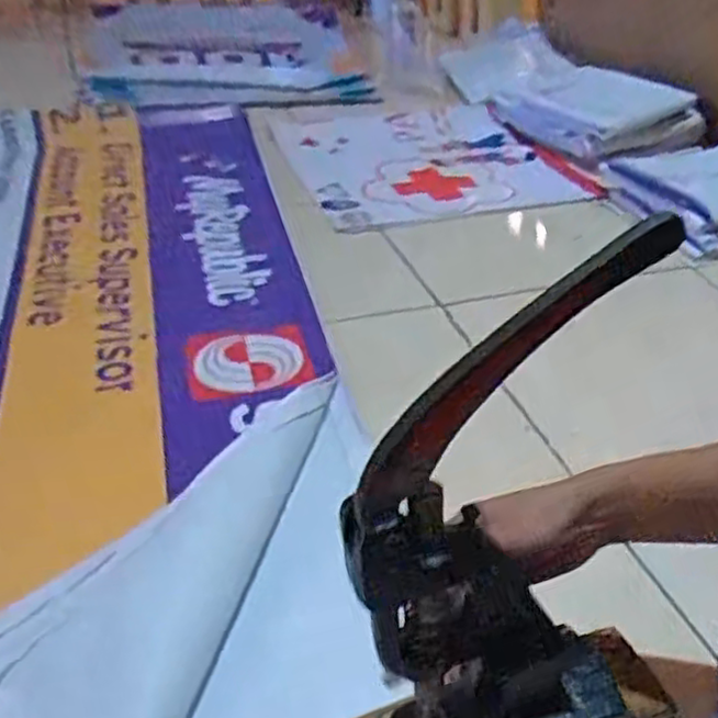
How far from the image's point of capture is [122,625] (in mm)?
602

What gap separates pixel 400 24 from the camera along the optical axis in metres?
2.180

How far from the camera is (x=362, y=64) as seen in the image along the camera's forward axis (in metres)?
2.001

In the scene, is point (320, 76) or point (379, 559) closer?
point (379, 559)

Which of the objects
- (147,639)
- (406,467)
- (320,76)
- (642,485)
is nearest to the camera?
(406,467)

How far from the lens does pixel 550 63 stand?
1.807 meters

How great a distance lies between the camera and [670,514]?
46.4cm

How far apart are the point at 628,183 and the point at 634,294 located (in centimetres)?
37.1

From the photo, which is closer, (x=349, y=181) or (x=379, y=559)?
(x=379, y=559)

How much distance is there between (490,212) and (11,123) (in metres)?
0.903

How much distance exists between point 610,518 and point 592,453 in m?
0.704

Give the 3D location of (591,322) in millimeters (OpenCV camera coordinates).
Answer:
(346, -51, 1118)

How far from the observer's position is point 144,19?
2534 mm

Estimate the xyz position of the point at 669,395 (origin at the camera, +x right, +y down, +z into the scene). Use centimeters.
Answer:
(48.1, 5.6, 113.3)

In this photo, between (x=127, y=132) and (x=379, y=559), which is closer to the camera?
(x=379, y=559)

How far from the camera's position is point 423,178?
1530mm

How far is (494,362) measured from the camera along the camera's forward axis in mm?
363

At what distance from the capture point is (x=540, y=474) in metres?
1.100

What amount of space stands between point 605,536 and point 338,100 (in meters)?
1.538

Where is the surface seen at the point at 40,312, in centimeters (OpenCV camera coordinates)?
(-39.3, -4.3, 109.4)

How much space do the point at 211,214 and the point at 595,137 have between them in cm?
69.5

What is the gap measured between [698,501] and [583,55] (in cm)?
152.6

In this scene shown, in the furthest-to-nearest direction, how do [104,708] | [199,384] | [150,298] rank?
[150,298] > [199,384] > [104,708]
